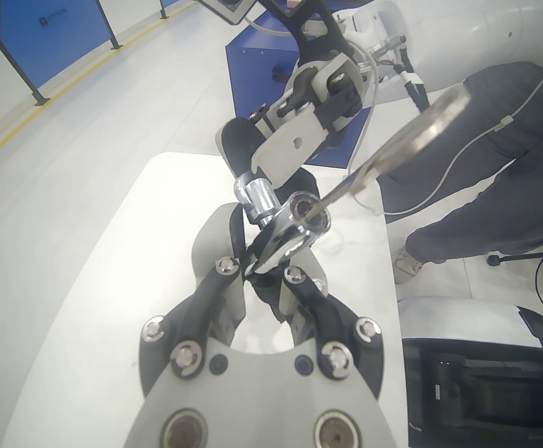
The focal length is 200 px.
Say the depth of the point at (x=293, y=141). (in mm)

105 millimetres

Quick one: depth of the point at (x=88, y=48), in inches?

96.4 inches

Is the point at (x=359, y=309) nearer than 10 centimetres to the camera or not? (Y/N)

N

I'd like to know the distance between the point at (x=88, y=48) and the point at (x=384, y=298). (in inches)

163.8 inches

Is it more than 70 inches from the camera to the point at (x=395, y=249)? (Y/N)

N

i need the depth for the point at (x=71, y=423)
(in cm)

26.3 centimetres

